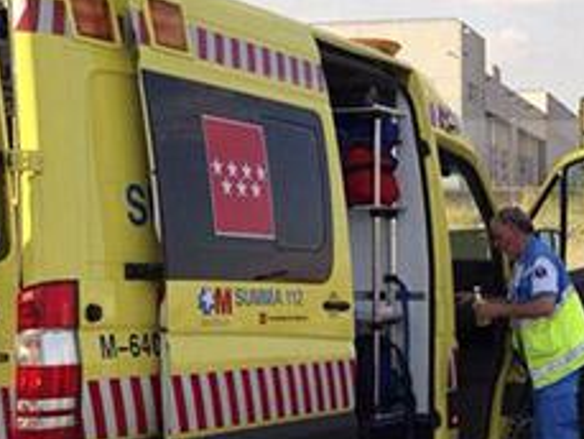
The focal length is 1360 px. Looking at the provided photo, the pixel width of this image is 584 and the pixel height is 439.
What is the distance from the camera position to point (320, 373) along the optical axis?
528 cm

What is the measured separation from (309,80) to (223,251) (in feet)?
3.29

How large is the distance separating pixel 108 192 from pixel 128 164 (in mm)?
160

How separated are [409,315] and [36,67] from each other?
8.87ft

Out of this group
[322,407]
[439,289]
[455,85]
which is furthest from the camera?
[455,85]

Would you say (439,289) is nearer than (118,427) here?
No

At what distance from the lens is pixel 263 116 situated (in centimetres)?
521

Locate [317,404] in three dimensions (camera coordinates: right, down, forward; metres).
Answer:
(0.10, 0.72, 5.25)

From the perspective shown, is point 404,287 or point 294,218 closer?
point 294,218

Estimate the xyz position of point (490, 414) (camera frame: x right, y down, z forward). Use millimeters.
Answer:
(1055, 1035, 7112)

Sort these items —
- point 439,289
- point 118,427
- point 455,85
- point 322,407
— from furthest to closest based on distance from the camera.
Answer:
point 455,85
point 439,289
point 322,407
point 118,427

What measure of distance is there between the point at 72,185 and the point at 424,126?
2.50 metres

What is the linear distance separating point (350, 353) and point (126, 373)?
4.27ft

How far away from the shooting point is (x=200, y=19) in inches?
194

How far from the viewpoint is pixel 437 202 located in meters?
6.39

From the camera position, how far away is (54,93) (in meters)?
4.34

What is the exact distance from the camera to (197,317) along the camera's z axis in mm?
4660

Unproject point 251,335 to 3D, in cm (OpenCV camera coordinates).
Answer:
(-15, 42, 493)

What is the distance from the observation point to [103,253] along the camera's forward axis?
4.43m

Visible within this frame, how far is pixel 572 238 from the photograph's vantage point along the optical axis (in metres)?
8.66

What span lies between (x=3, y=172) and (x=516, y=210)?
132 inches

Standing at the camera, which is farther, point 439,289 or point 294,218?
point 439,289

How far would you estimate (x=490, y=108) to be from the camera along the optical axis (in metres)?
64.9
